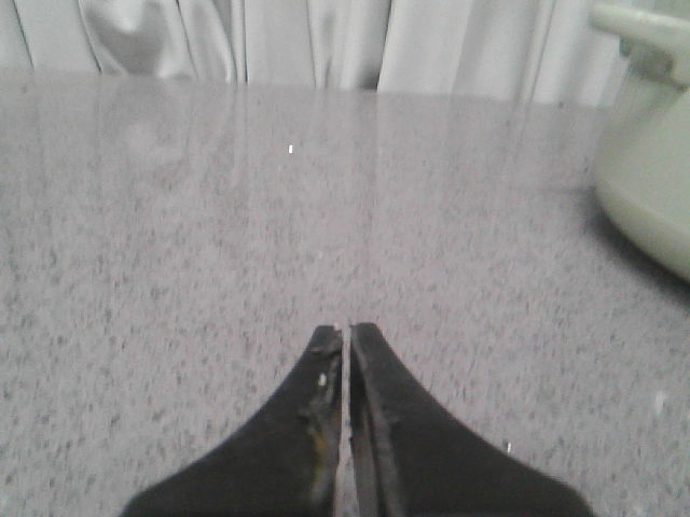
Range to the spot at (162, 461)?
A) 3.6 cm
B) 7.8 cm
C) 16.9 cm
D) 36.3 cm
C) 16.9 cm

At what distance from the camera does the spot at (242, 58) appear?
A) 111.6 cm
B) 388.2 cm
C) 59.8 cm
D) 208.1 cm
C) 59.8 cm

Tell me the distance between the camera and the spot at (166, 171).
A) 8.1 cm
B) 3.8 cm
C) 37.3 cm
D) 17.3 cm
C) 37.3 cm

